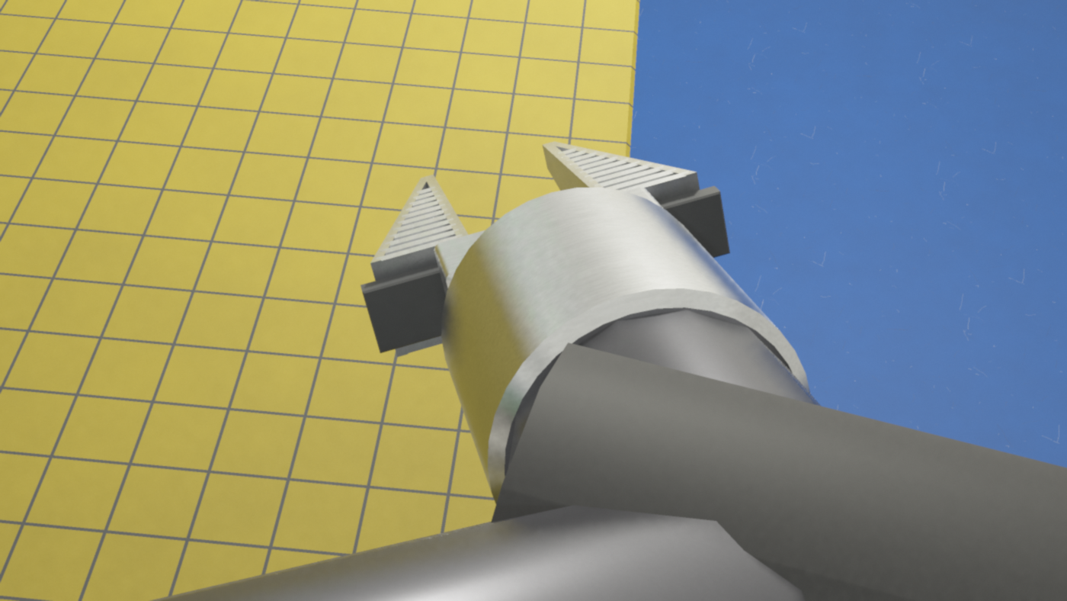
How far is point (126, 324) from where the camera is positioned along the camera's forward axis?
521mm

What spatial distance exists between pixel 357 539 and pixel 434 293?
122 mm

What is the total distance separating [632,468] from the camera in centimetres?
19.7

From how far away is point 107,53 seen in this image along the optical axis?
63.8cm

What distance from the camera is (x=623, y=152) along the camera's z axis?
60.1 centimetres

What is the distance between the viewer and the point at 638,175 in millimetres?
396

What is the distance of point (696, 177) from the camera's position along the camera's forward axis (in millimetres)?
384

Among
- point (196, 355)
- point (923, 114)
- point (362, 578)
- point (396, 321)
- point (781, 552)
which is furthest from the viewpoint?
point (923, 114)

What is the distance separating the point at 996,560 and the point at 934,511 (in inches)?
0.42

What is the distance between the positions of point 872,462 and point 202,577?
0.300 meters

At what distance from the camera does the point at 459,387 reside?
31.6cm

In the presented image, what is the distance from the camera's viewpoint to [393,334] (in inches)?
14.85

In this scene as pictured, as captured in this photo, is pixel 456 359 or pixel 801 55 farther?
pixel 801 55

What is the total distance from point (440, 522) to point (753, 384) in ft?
0.784

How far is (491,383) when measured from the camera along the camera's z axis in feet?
0.939

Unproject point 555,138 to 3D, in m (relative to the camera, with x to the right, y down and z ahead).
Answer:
(0.010, -0.073, 0.607)

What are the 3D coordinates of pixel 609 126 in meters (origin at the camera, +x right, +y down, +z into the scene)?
(0.035, -0.079, 0.614)

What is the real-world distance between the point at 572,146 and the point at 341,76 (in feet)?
0.703

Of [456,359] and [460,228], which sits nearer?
[456,359]

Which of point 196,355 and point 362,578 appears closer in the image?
point 362,578

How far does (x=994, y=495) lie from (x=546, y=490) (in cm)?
6.6

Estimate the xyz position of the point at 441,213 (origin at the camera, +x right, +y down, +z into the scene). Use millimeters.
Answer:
(-28, -26, 408)

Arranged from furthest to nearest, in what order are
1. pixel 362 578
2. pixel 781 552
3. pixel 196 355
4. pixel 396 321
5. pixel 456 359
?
pixel 196 355 → pixel 396 321 → pixel 456 359 → pixel 781 552 → pixel 362 578
